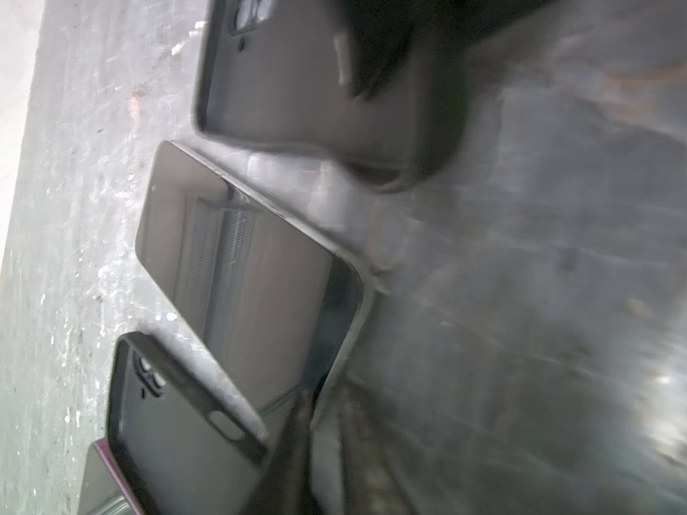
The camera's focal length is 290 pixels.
Compute the depth of pixel (208, 495) in camera coordinates. Answer: 5.4 in.
Is pixel (209, 365) farther from the camera than pixel (517, 460), or is it the other way around? Answer: Pixel (209, 365).
What's the camera depth reading for pixel (620, 400)? Answer: 2.7 in.
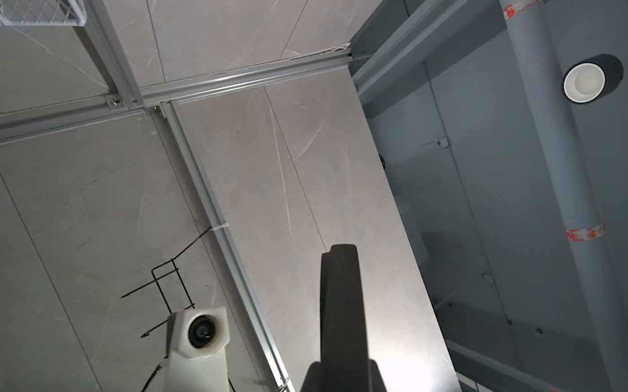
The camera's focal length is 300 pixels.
Compute the depth of pixel (142, 138) in camera coordinates. Answer: 26.3 in.
What's the camera depth reading for pixel (270, 284)? Answer: 28.1 in.
